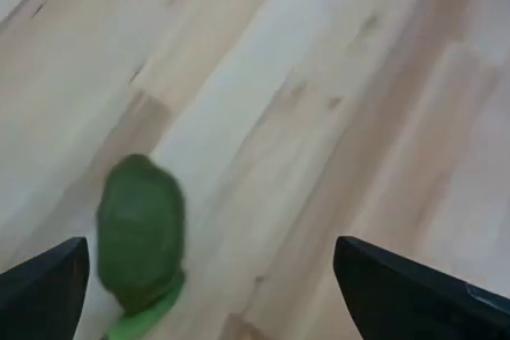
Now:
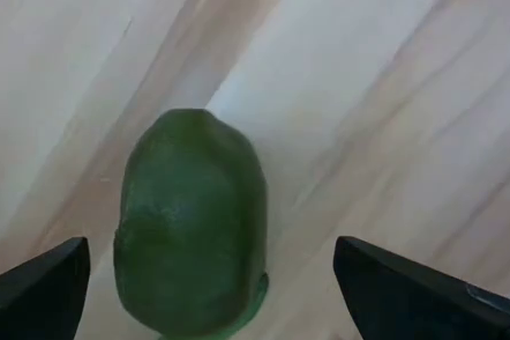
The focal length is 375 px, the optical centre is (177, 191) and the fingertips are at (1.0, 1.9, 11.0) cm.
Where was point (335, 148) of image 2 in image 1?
[215, 195]
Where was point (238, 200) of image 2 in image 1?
[171, 210]
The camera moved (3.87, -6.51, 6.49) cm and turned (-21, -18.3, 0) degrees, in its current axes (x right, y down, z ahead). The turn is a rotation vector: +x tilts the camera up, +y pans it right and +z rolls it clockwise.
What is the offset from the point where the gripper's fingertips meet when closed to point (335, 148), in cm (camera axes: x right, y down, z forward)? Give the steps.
In image 1: (215, 195)
Lens distortion: small
Corrected for the turn = (215, 195) rotated by (21, 18.3, 0) degrees = (354, 44)
Disparity in y = 44 - 148 = -104 px
Pixels from centre = 44 - 191 = -147 px
Depth = (focal length * move down - pixels from centre * move ahead) / disparity = (375 * (-6.51) - (-147) * 6.49) / (-104) = (-2441.25 - (-954.03)) / (-104) = -1487.22 / (-104) = 14.3 cm
Right of the camera = (x - centre x) * depth / focal length = (335 - 177) * 14.3 / 375 = 6.0 cm
Down from the camera = (y - centre y) * depth / focal length = (148 - 191) * 14.3 / 375 = -1.6 cm
From the fingertips = (right, down, depth) - fingertips = (6.0, -1.6, 14.3) - (1.0, 1.9, 11.0) = (5.0, -3.5, 3.3) cm
If I closed now, would that point be between the fingertips? no
